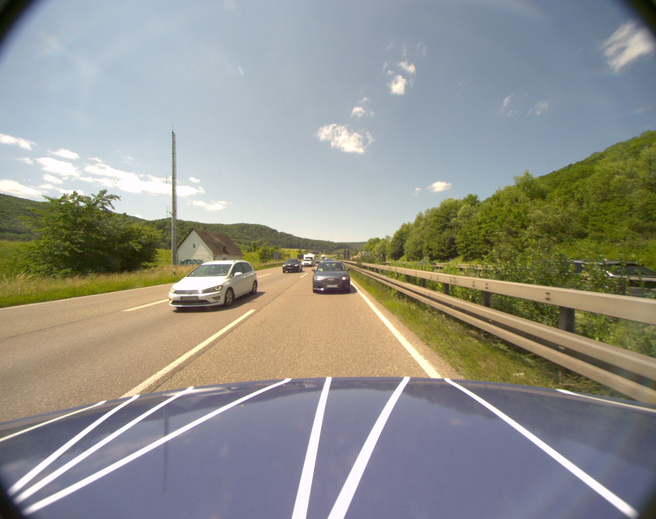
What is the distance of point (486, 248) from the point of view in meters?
34.7

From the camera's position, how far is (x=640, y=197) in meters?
19.8

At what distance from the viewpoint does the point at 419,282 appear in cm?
617

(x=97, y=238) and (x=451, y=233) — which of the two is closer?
(x=97, y=238)

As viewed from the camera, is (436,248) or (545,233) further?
(436,248)

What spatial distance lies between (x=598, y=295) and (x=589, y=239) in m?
28.7

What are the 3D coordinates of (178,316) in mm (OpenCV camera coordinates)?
(-4592, 1663, 7008)

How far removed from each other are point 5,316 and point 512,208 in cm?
4583

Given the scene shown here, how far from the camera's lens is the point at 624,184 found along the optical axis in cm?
2115

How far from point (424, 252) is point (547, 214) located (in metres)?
34.0

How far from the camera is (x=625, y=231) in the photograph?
63.8ft

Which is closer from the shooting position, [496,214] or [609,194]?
[609,194]

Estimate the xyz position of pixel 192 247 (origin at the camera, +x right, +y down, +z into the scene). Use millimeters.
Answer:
(-22530, -2414, 37987)

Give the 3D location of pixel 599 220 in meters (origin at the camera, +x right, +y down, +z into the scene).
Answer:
(26.52, -4.08, 22.57)

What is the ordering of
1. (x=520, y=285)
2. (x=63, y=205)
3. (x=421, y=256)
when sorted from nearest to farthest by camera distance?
(x=520, y=285) < (x=63, y=205) < (x=421, y=256)

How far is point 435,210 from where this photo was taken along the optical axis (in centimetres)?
5380

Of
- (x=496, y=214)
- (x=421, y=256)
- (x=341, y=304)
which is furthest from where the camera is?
(x=421, y=256)

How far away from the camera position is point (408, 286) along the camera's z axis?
25.3 feet

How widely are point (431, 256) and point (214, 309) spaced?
55873 mm

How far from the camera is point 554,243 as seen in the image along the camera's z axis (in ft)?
82.2

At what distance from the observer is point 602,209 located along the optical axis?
75.1 ft

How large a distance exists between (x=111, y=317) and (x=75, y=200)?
2024 centimetres

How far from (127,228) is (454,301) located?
28094 millimetres
